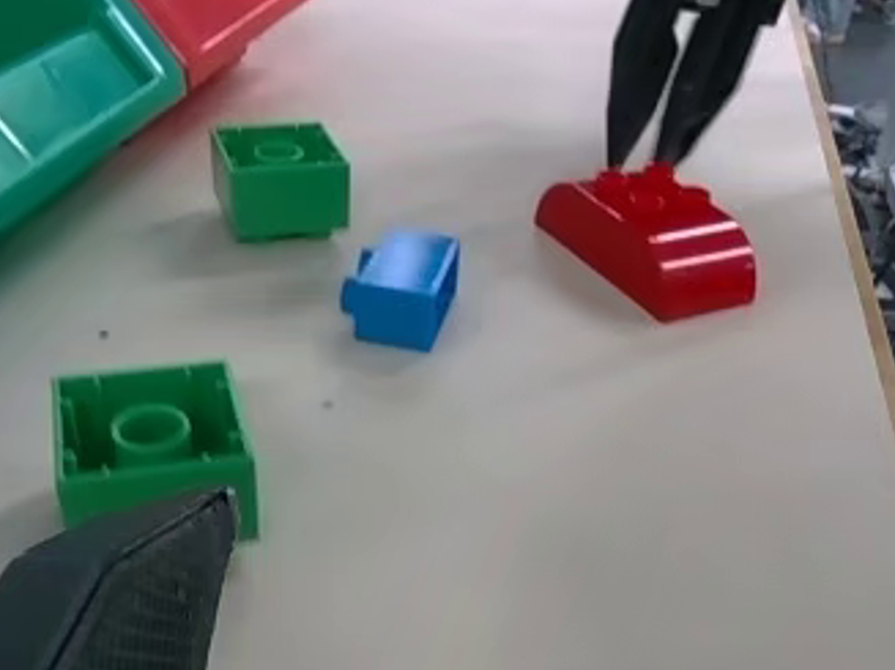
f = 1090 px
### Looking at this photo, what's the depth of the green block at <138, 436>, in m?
0.195 meters.

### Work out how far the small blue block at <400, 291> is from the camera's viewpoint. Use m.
0.254 meters.

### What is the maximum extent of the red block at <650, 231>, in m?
0.057 meters.

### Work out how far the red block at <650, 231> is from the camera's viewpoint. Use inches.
11.3 inches.

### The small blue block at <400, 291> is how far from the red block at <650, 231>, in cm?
7.4 centimeters.

